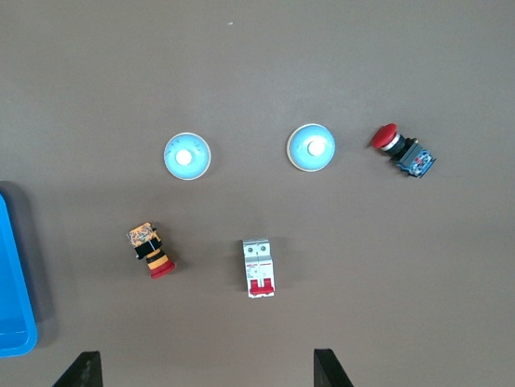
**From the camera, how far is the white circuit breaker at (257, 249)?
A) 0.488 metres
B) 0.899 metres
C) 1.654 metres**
A

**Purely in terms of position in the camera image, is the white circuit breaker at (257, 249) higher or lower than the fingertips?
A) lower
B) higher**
B

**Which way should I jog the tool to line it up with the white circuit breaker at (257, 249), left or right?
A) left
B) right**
B

